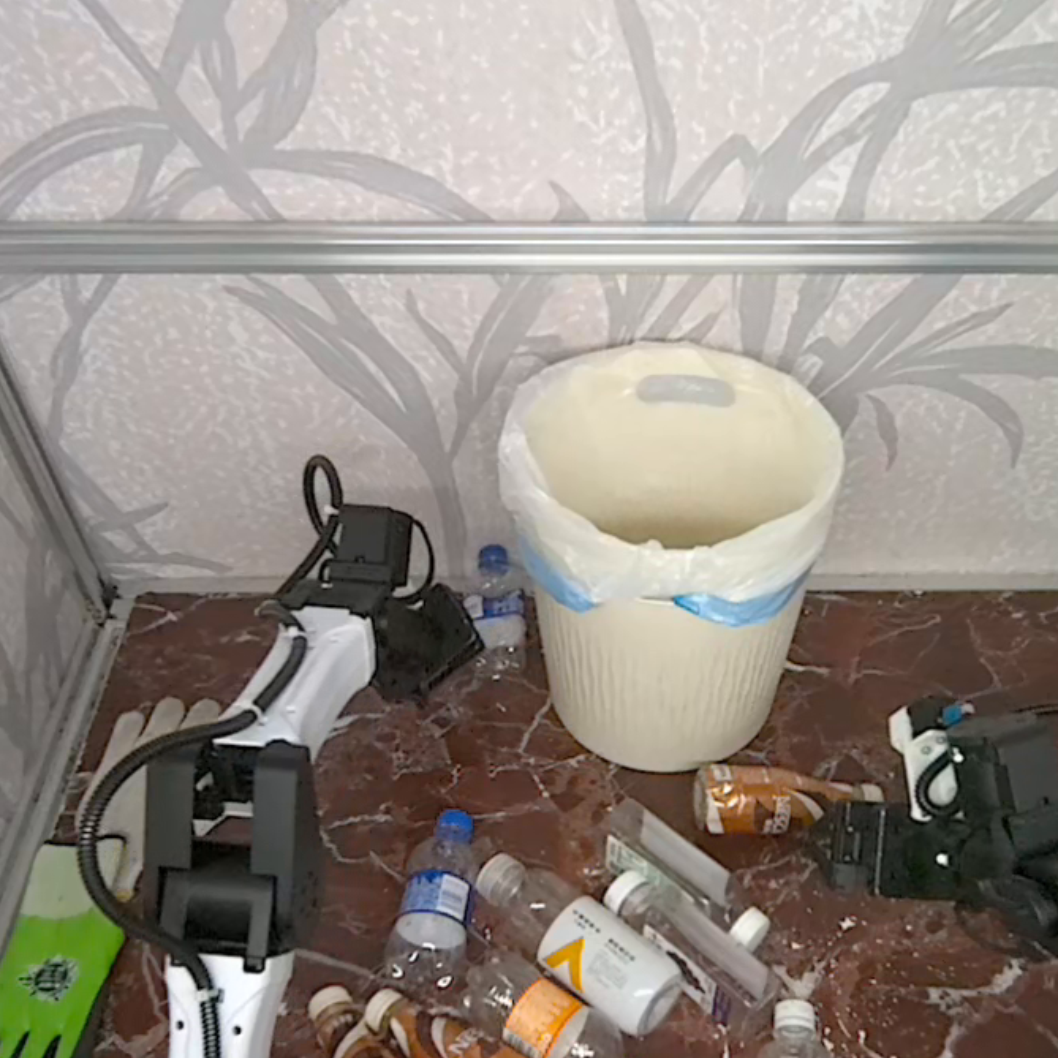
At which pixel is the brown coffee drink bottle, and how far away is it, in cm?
(729, 799), 100.2 cm
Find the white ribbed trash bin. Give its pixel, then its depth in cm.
(669, 538), 85.7 cm
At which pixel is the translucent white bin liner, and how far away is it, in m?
(641, 468), 1.052 m
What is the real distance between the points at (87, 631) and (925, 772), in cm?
91.9
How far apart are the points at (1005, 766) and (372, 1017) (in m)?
0.511
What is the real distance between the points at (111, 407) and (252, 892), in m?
0.639
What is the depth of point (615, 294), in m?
1.033
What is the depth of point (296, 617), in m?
0.832
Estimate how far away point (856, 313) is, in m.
1.048
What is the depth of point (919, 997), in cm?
94.6
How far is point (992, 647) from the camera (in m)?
1.196
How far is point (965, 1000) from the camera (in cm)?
94.3
